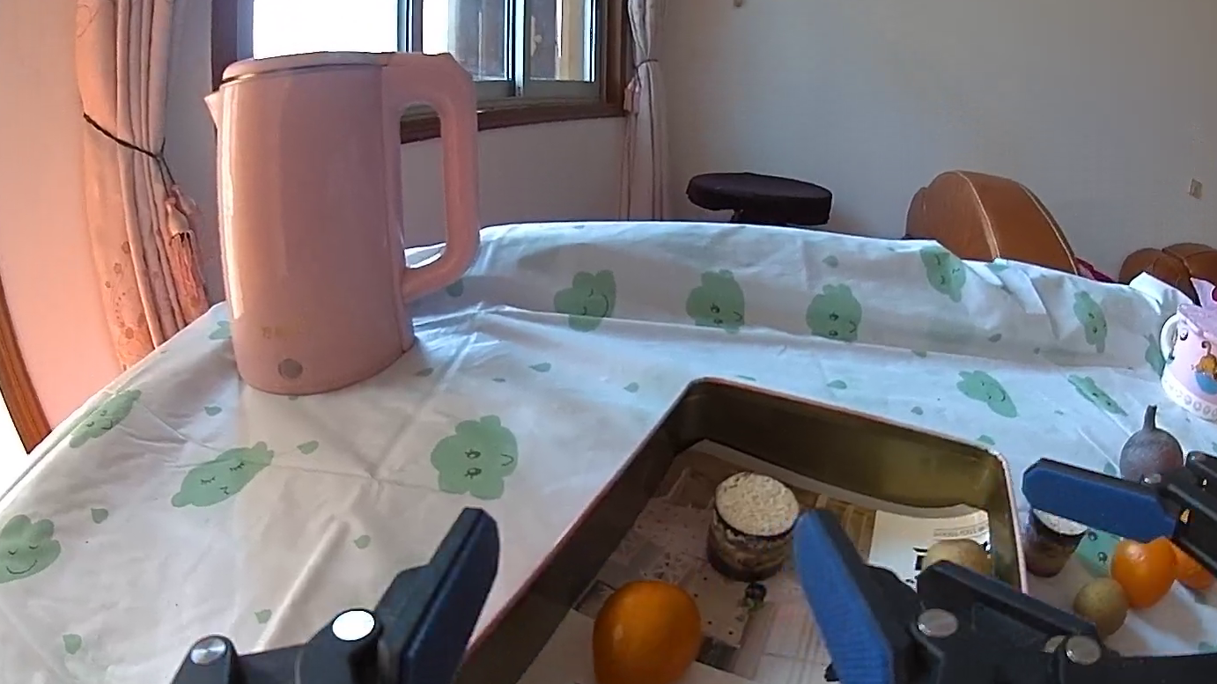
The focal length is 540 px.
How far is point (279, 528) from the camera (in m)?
0.201
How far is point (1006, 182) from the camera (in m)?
1.269
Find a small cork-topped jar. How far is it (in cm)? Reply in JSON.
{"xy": [755, 509], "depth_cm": 19.3}
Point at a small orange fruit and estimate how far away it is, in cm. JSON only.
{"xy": [647, 632], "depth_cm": 14.6}
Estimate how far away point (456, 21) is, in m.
1.299
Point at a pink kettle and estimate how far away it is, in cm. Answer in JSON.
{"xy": [319, 283], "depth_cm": 28.6}
